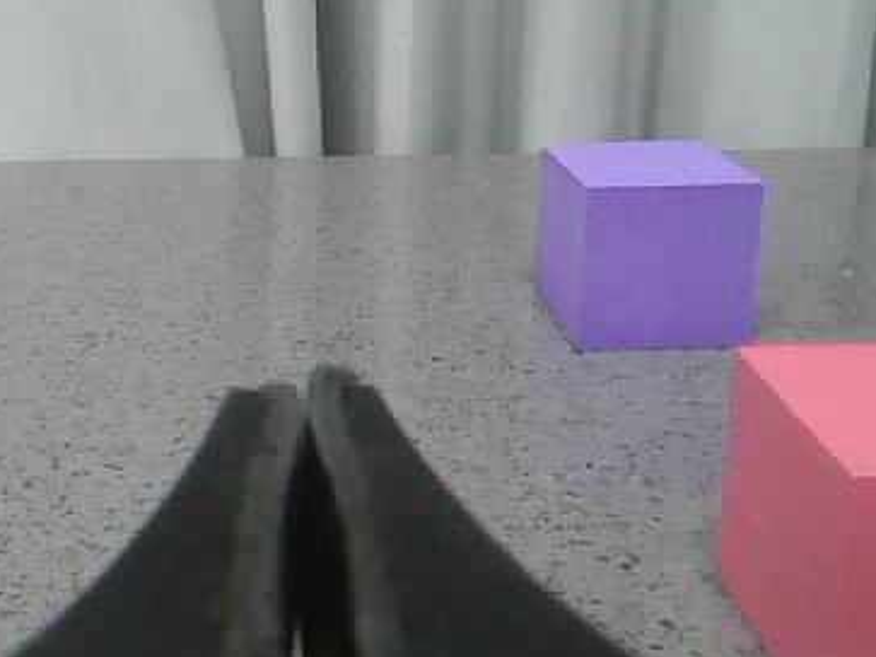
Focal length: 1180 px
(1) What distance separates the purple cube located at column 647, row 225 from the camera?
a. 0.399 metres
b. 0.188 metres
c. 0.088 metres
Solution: a
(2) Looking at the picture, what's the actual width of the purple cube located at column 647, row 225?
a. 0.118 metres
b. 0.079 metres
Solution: b
